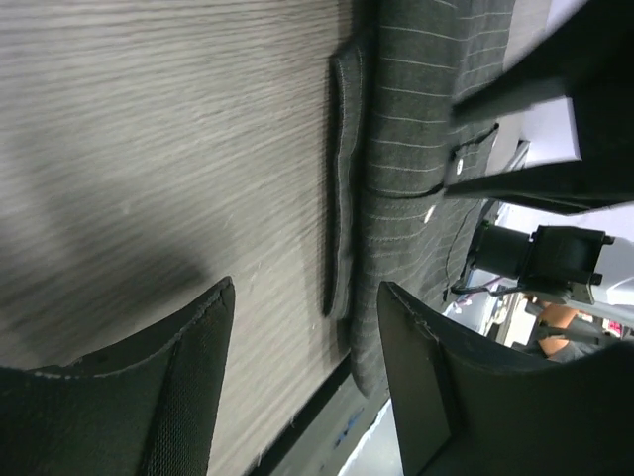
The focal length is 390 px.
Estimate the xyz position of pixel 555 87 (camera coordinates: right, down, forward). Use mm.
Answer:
(118, -76, 191)

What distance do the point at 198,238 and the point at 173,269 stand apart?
0.047 feet

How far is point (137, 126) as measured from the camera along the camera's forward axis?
0.113 metres

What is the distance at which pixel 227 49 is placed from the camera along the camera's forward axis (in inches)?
5.16

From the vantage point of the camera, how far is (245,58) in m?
0.138

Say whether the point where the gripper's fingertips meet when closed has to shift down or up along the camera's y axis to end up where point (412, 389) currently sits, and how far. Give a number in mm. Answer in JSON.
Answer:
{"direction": "down", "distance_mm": 21}

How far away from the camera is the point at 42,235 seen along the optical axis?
10.1cm

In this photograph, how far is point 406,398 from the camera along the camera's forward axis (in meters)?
0.108

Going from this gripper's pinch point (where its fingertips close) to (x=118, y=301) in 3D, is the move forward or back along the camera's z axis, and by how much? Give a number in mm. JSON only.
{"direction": "back", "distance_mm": 25}

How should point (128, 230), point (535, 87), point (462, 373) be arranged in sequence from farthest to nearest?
1. point (535, 87)
2. point (128, 230)
3. point (462, 373)

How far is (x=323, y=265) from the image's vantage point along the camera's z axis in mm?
225

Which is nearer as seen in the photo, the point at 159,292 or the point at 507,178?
the point at 159,292

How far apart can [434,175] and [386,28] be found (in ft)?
0.268

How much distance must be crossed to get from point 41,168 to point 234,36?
0.245ft

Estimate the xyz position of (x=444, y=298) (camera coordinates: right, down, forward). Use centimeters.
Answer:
(15.3, 7.1, 47.0)

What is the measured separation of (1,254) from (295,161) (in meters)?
0.115

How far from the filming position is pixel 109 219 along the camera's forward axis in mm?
115

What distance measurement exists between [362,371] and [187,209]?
171 mm

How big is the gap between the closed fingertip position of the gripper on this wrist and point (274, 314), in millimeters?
57

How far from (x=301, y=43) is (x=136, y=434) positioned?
150 mm

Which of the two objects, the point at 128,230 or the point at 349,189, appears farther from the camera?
the point at 349,189

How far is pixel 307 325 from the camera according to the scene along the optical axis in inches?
9.06

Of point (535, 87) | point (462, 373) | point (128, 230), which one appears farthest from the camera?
point (535, 87)

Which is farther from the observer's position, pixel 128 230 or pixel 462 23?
pixel 462 23

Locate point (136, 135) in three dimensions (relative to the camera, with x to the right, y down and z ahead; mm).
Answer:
(-54, -31, 114)

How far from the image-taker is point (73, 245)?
4.26 inches

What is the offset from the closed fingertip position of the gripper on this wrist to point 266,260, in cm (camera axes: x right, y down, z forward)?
(-2.0, -0.9, 3.2)
